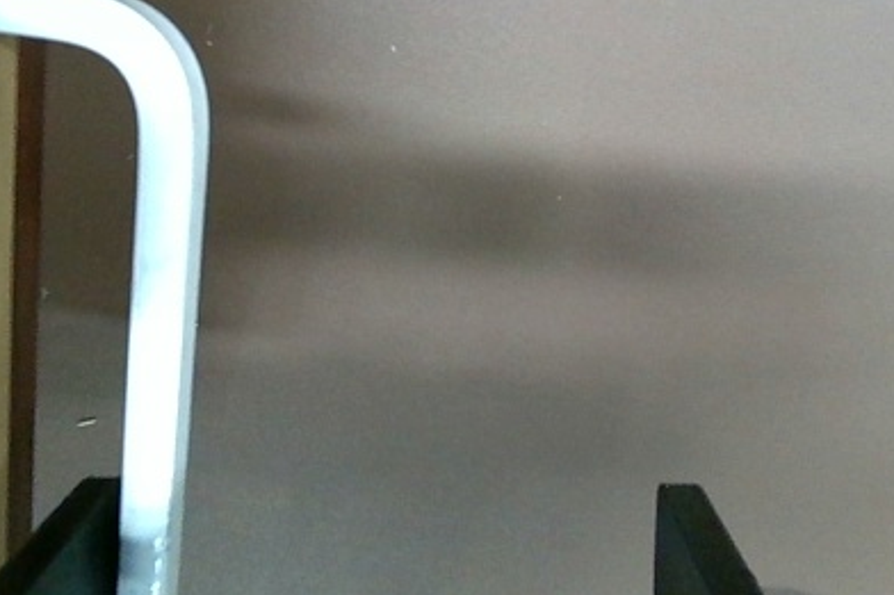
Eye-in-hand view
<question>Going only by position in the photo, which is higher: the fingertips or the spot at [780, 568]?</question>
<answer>In the photo, the fingertips appear higher than the spot at [780, 568].</answer>
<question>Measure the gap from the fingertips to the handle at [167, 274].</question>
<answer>The gap is 7 centimeters.</answer>
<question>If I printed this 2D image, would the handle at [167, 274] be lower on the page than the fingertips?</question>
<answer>No.</answer>
